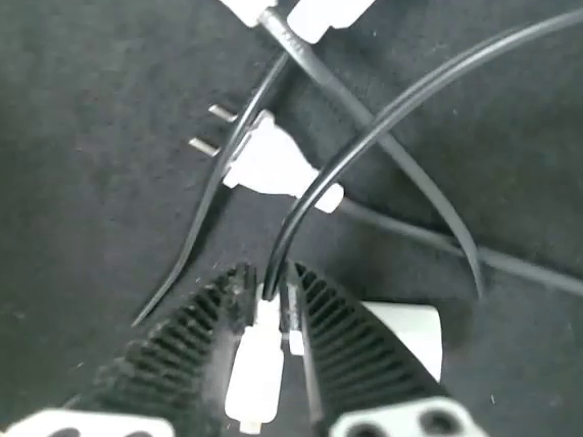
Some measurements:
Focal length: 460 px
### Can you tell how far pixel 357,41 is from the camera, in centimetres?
Looks like 13.4cm.

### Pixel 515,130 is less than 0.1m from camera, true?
No

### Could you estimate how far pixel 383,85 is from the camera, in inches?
Maybe 5.5in.

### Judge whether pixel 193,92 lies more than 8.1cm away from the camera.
Yes

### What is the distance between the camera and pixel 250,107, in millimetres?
About 138mm from the camera.

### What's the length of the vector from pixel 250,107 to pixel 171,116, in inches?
Looks like 1.1in.

